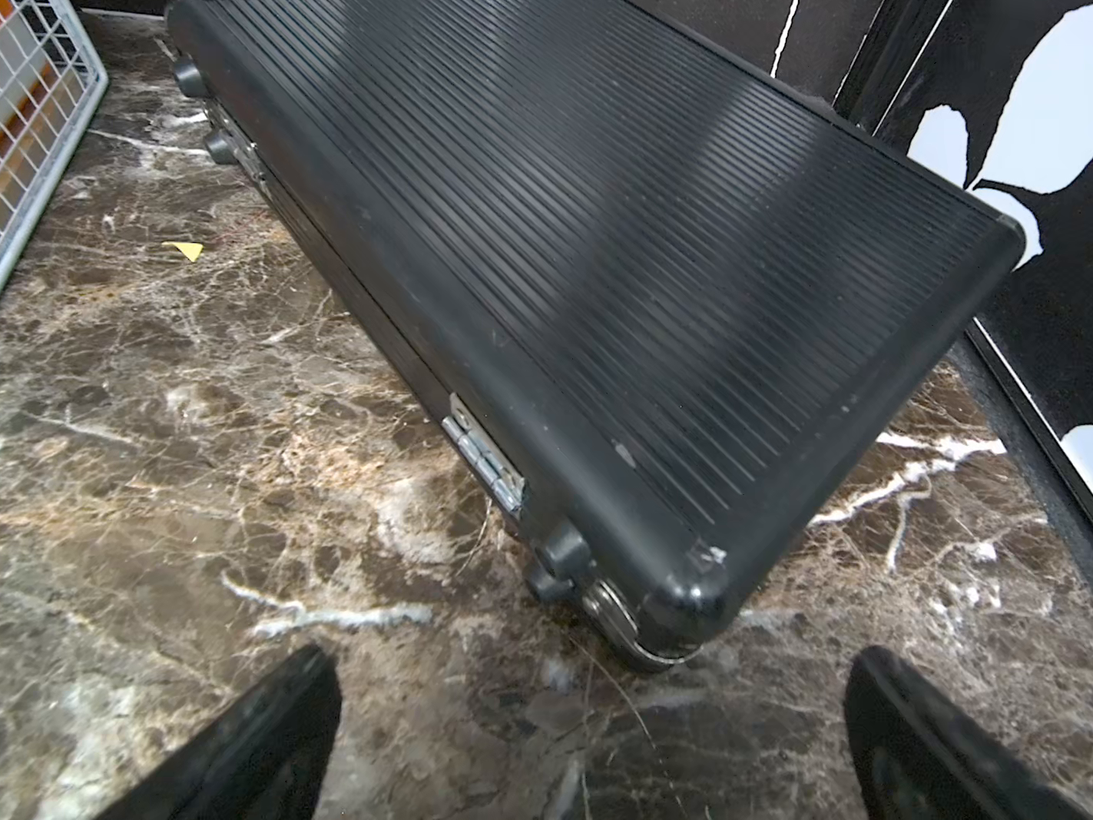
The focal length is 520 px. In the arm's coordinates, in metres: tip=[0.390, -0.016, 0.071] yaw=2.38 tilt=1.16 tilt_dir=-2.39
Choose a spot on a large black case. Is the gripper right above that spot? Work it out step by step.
Large black case: pixel (656, 280)
Where the gripper would land: (558, 719)
Error right in the picture ~ 0.018 m
Error up in the picture ~ 0.094 m
Picture right, in the arm's axes = (cos(yaw), sin(yaw)) = (cos(2.38), sin(2.38)) = (-0.724, 0.690)
Picture up, in the arm's axes = (-sin(yaw), cos(yaw)) = (-0.690, -0.724)
Move = error right * picture right + error up * picture up = 0.018 * (-0.724, 0.690) + 0.094 * (-0.690, -0.724) = (-0.078, -0.056) m
Target = tip + move = (0.390, -0.016) + (-0.078, -0.056) = (0.312, -0.072) m
Distance to move = sqrt((-0.078)**2 + (-0.056)**2) = 0.096 m
Lined up (within 0.02 m)? 0.096 >= 0.02, so no
